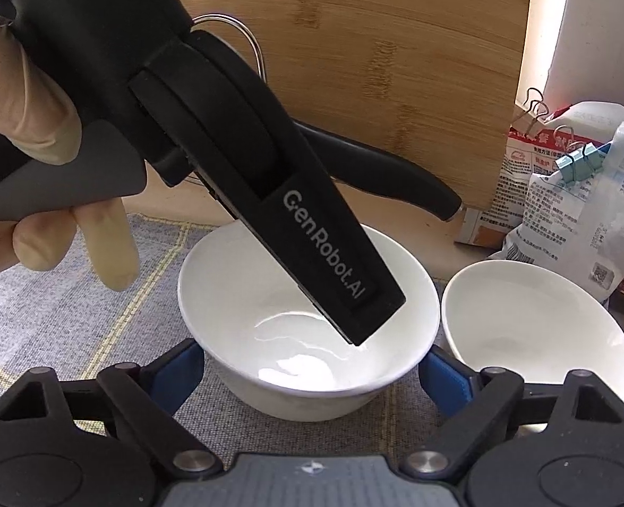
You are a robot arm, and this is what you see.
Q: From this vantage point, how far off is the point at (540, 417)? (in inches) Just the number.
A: 3.2
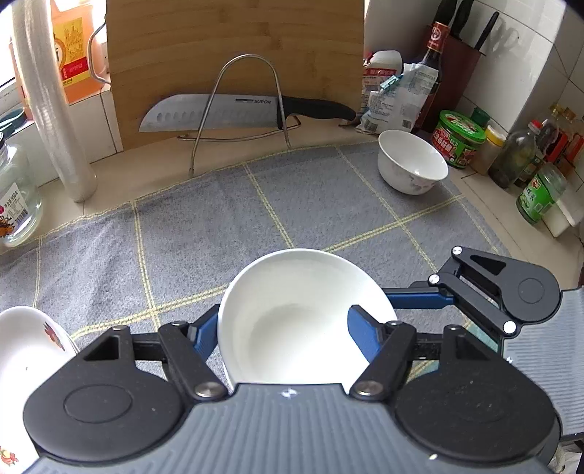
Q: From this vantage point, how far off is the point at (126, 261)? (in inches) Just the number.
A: 9.8
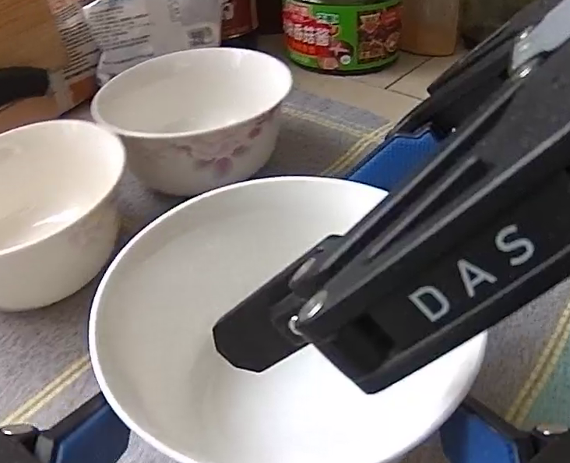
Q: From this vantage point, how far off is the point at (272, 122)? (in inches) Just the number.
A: 11.8
